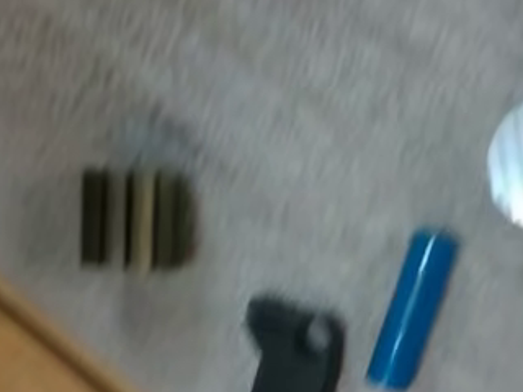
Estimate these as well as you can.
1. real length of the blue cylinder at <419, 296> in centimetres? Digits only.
6.5
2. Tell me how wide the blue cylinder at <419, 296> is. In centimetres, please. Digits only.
1.8
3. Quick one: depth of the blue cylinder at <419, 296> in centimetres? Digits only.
38.1
